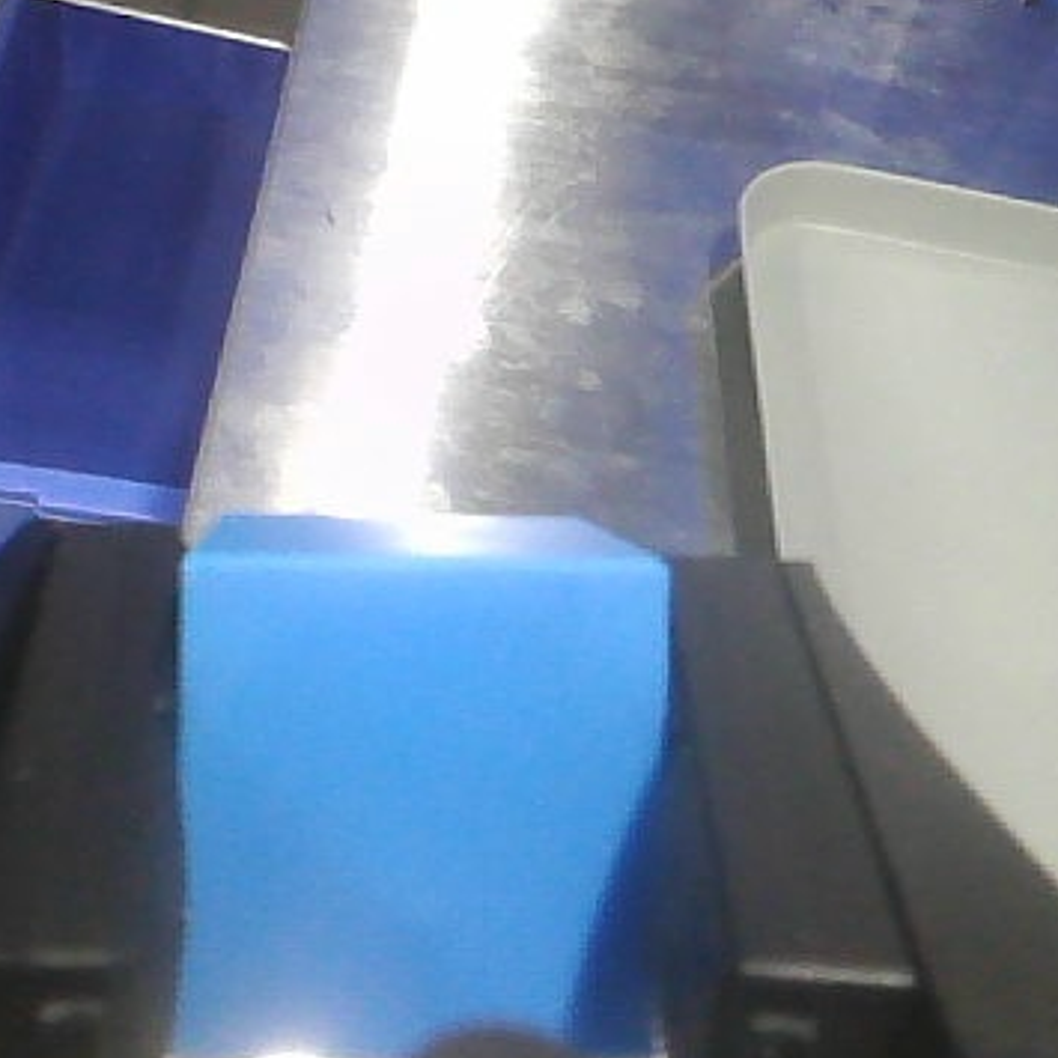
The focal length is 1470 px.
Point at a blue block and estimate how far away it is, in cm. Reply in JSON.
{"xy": [421, 704], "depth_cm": 9.8}
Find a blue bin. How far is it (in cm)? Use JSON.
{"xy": [43, 341], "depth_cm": 97.1}
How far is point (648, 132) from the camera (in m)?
0.444
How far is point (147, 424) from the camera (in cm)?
97.5
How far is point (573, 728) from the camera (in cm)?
9.9
